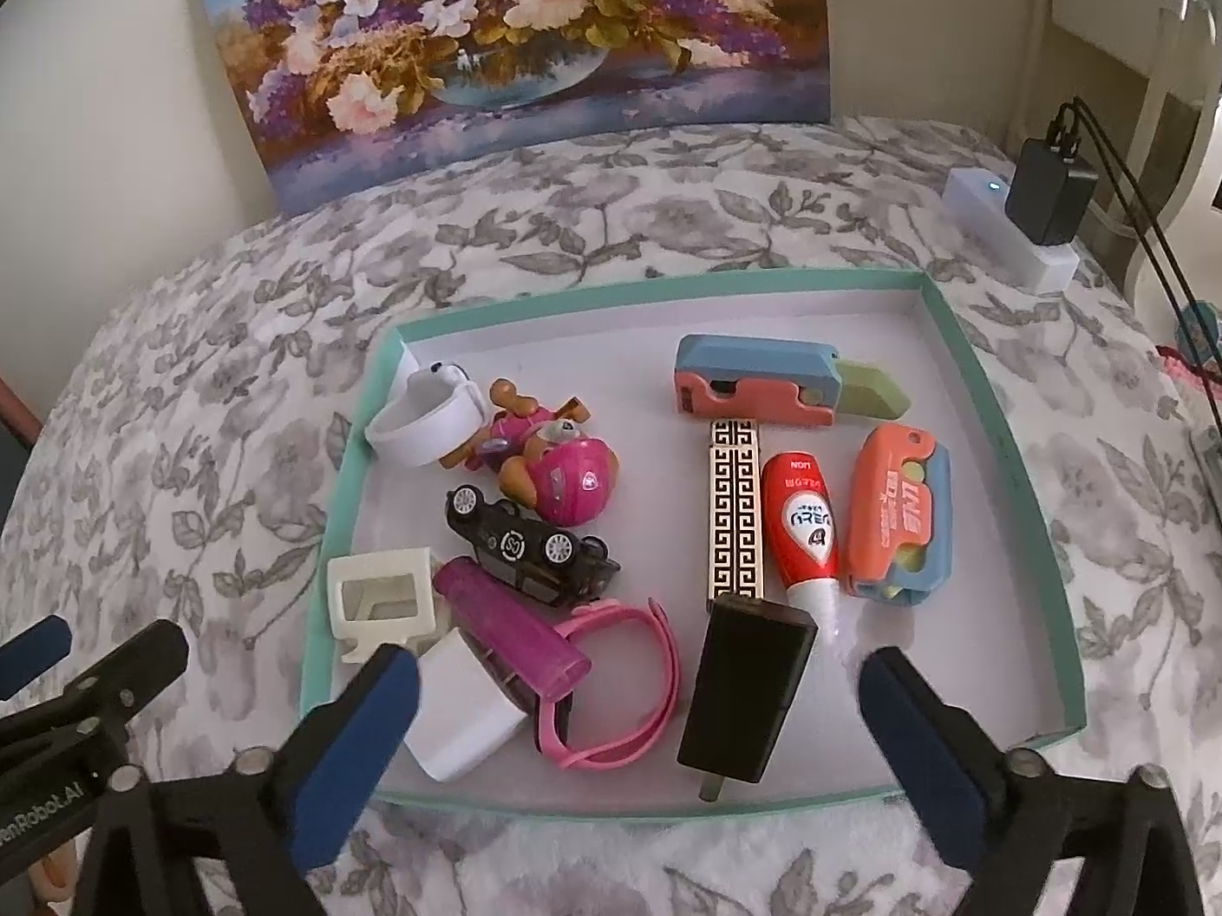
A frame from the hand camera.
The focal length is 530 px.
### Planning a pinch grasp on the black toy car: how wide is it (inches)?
1.0 inches.

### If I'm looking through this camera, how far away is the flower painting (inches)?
14.1 inches.

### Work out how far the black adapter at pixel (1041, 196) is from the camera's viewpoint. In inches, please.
8.8 inches.

